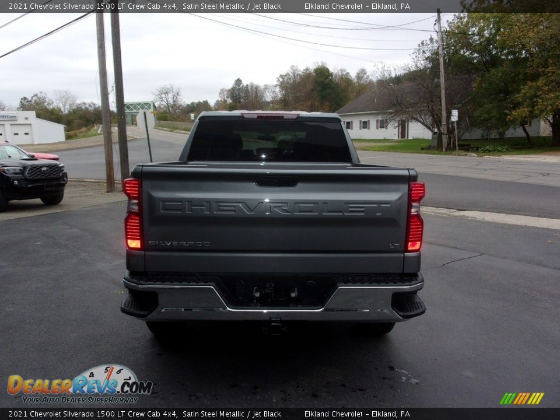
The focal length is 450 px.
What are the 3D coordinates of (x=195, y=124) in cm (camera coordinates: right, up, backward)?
(-90, 91, -476)

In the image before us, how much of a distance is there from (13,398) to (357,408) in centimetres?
241

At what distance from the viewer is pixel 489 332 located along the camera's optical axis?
420 cm

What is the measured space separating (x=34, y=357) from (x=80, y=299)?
1451 millimetres

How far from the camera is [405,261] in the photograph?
3092mm

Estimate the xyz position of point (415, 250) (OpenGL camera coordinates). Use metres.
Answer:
(0.94, -0.28, -3.11)

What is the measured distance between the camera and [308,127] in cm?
484

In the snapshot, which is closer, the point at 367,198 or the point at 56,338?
the point at 367,198

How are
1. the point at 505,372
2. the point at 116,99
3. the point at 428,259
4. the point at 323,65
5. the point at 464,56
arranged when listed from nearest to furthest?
1. the point at 505,372
2. the point at 428,259
3. the point at 116,99
4. the point at 464,56
5. the point at 323,65

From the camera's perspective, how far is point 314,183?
9.96 ft

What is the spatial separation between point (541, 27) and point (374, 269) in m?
31.8

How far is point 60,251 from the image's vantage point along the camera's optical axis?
736 cm

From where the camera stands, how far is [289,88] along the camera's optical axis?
61656mm

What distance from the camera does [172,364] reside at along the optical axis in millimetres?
3580

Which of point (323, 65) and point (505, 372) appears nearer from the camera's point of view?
point (505, 372)

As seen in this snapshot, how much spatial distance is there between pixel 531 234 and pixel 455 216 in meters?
1.85

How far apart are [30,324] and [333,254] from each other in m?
3.29

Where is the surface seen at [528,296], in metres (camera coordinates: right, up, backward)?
(2.86, -0.99, -5.13)

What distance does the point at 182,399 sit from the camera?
3072mm

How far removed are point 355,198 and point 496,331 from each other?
2313 mm

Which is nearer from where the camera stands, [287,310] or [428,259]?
[287,310]

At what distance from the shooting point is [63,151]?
41.7m

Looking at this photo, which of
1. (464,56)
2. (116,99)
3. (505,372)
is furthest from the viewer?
(464,56)
